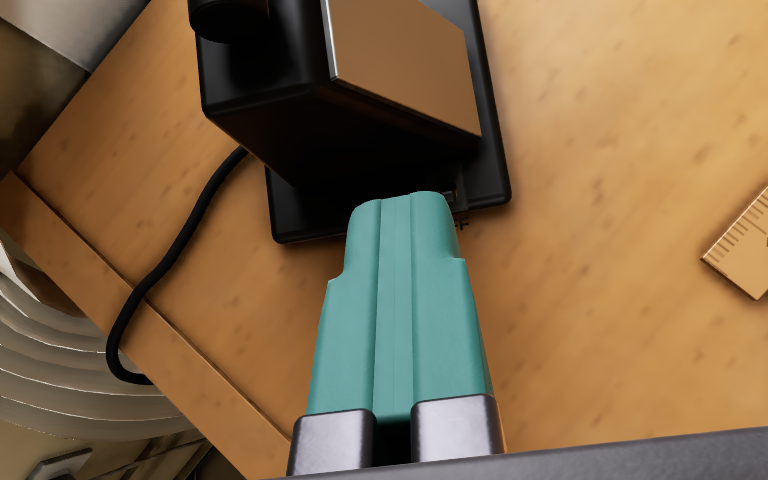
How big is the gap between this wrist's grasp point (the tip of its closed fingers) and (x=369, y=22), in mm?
119

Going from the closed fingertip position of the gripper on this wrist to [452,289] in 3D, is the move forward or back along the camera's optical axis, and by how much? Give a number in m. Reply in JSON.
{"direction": "back", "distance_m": 0.037}

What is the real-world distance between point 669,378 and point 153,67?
1.017 feet

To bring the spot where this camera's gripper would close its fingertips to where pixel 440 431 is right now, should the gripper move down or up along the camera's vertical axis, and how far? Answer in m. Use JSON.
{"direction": "down", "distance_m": 0.019}

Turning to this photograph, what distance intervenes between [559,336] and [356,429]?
0.211 m

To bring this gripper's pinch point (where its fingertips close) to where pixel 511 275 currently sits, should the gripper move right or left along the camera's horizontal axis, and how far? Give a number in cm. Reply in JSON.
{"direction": "right", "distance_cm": 5.3}

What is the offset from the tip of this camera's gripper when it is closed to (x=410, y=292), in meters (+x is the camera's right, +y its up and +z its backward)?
(-0.003, -0.004, 0.034)

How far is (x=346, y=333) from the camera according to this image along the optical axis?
0.092 meters

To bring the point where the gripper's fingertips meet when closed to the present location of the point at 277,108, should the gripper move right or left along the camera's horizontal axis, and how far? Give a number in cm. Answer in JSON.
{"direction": "left", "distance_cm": 4.2}

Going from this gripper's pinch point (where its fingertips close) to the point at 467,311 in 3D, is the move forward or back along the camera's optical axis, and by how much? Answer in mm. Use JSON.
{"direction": "back", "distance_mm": 41}

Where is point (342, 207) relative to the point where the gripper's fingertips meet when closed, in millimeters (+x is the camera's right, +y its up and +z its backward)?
(-27, 21, -156)

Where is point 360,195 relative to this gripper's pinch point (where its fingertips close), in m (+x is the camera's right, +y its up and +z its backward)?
(-0.018, 0.027, -0.155)

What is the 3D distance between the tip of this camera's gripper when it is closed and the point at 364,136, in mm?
111

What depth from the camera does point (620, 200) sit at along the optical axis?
0.897 feet

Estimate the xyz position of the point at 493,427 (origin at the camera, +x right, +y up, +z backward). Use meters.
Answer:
(0.014, -0.023, -0.073)

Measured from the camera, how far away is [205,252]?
1.021ft

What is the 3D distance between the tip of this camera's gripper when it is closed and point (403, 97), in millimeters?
108

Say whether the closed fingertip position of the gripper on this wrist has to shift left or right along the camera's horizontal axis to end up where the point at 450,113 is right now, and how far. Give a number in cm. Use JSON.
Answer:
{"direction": "right", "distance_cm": 2.1}

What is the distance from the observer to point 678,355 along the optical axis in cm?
25.9

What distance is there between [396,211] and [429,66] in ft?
0.481
